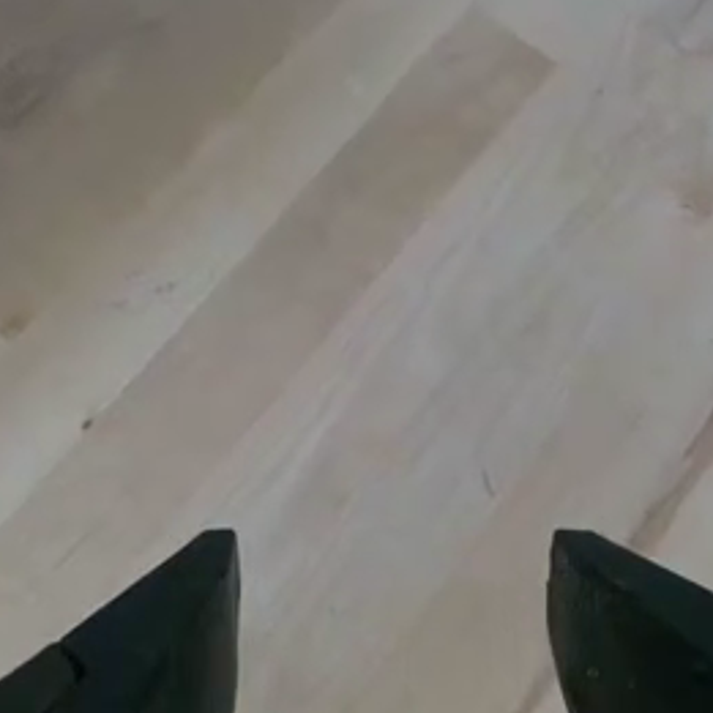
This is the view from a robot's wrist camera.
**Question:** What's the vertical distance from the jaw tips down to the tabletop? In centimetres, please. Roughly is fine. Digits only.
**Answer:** 22

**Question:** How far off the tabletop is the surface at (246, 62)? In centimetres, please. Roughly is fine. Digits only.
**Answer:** 0

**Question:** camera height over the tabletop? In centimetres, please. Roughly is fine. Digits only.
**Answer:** 33

